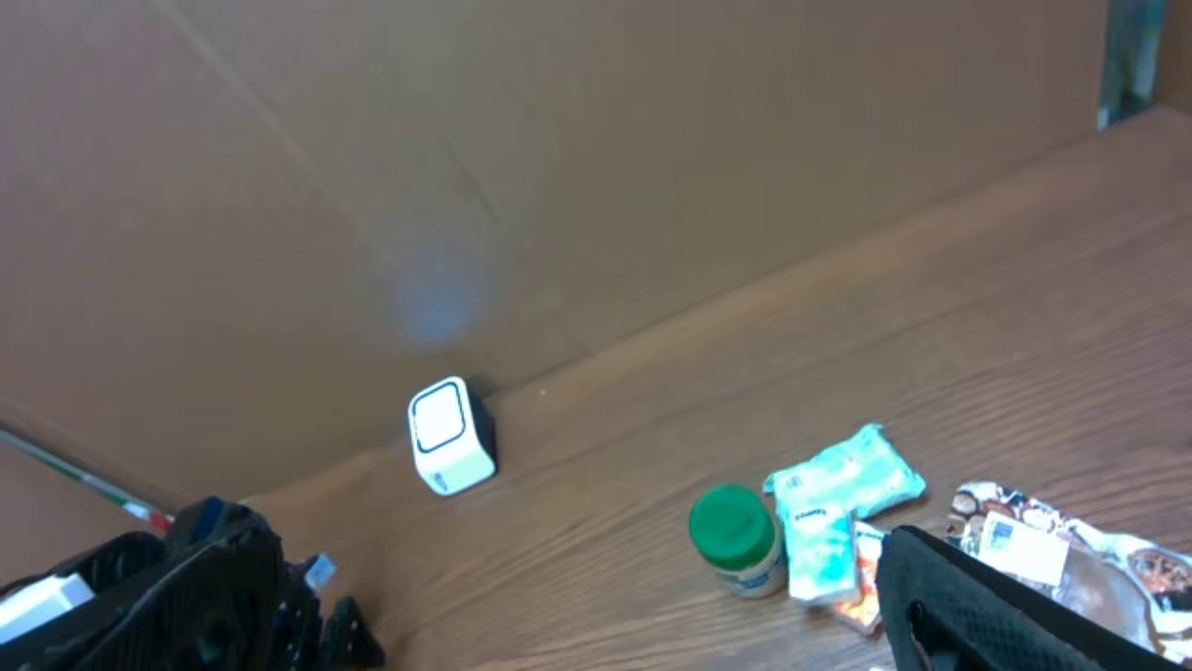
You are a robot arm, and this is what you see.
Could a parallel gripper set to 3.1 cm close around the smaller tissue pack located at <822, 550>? no
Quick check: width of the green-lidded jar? 6.2 cm
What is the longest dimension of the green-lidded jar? 10.1 cm
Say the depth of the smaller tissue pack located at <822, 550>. 46.9 cm
